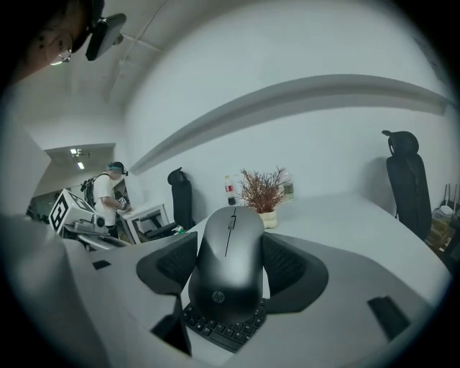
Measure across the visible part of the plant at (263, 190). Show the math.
Actual span ≈ 17.7 cm
Opposite edges: (241, 190), (282, 190)
Span in pixels = 282 - 241 = 41 px
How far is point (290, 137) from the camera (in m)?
0.64
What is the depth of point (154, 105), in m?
0.99
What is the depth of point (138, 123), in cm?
124.0
